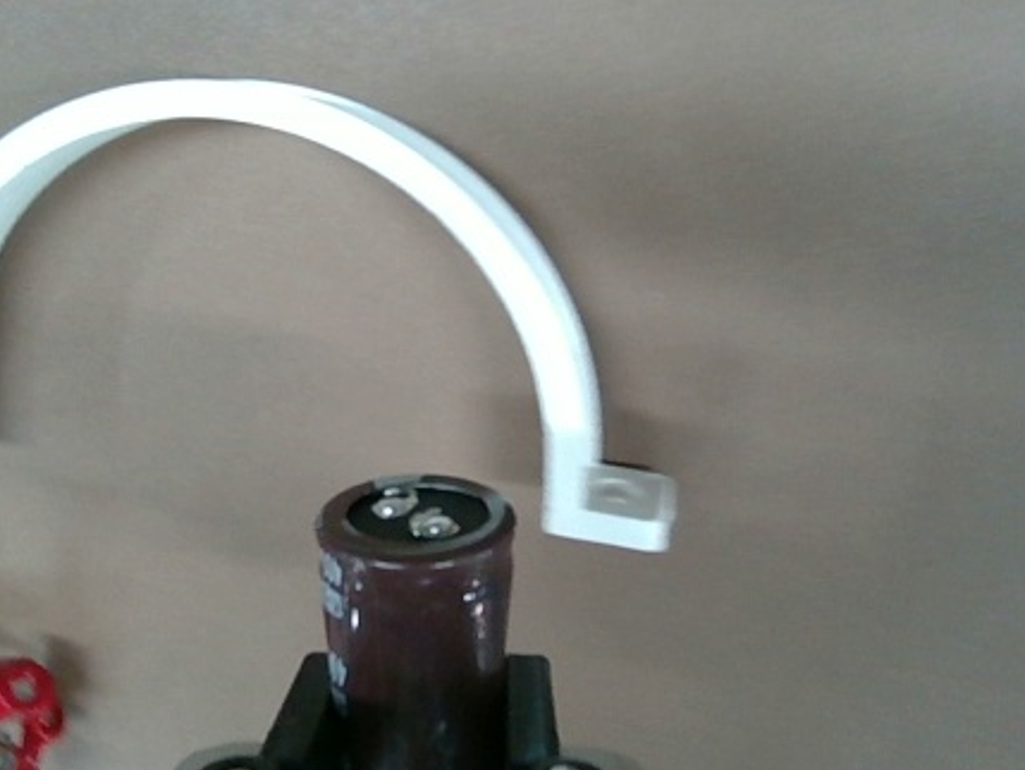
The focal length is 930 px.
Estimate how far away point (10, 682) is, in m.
0.242
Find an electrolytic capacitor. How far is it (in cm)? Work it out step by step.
Location: (409, 687)
Edges: (330, 688), (507, 688)
Apparent size = 507 − 330 = 177 px
Actual size ≈ 2.7 cm
Depth = focal length × actual size / apparent size = 930 × 2.7 / 177 = 14.2 cm
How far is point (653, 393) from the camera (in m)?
0.214
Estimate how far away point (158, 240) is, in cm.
21.5
